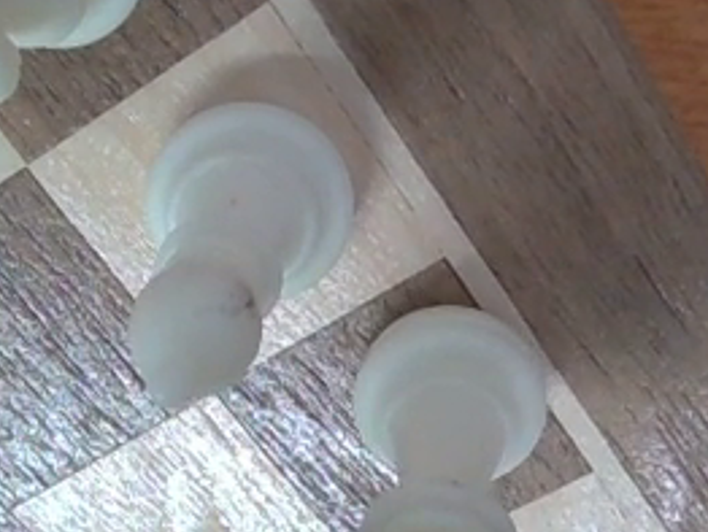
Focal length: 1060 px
Input: Distance of the spot at (487, 271) from the lens (m)?
Output: 0.108
Input: Distance of the spot at (379, 171) from the lens (m)?
Output: 0.104
Input: Distance of the spot at (204, 344) from the lens (m)?
Output: 0.077
Input: Distance of the spot at (244, 301) from the lens (m)?
Output: 0.079
